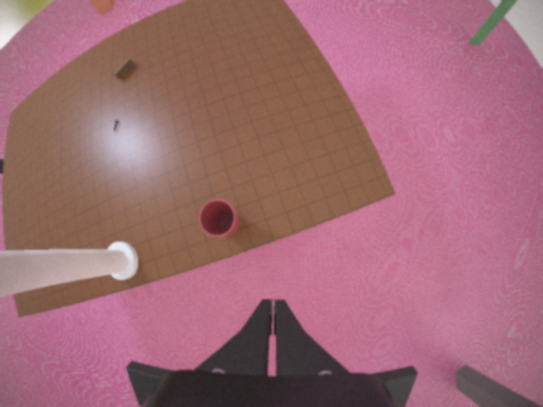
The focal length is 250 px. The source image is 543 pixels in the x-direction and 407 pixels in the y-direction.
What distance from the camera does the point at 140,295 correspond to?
1253 mm

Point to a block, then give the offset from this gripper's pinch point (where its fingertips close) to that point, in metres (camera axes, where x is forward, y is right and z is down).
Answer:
(123, 68), offset (0.431, -0.451, -0.480)

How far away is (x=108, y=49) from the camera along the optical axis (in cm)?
63.8

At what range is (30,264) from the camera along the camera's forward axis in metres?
0.207

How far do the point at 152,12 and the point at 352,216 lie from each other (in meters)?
2.471

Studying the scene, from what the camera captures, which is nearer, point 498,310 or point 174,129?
point 174,129

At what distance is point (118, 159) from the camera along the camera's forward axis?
559mm

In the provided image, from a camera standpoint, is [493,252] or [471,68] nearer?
[493,252]

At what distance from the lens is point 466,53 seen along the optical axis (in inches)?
59.11

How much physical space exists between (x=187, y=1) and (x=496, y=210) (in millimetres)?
2174

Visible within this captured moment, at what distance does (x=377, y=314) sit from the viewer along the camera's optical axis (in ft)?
3.938

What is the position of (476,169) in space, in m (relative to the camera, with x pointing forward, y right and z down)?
(1.319, 1.448, -0.243)

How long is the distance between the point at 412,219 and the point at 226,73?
1.244 m

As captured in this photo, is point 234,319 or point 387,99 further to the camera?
point 387,99

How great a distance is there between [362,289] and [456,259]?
68.1 cm

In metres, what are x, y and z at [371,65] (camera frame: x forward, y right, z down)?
(1.463, 0.707, -0.976)

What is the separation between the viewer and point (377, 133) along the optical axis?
137.4 cm

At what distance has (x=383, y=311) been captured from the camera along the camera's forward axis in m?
1.202

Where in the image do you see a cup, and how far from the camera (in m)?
(217, 218), 0.511 m
